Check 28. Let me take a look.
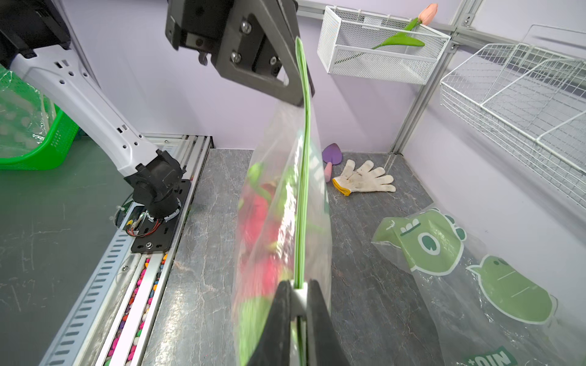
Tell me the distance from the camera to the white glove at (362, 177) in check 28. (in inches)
26.2
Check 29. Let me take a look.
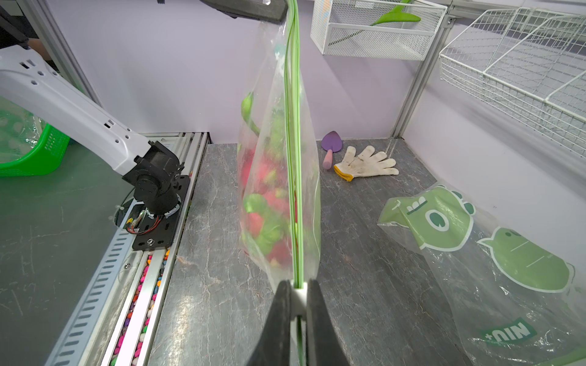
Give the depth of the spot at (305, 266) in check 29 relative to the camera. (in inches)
3.9
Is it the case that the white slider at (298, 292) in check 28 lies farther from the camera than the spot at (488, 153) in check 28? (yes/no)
no
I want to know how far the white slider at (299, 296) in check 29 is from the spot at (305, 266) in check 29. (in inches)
0.6
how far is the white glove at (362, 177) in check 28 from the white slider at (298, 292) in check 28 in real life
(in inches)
24.5
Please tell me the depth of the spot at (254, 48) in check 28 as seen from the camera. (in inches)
5.7
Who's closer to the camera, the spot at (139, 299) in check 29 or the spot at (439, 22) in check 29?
spot at (139, 299) in check 29
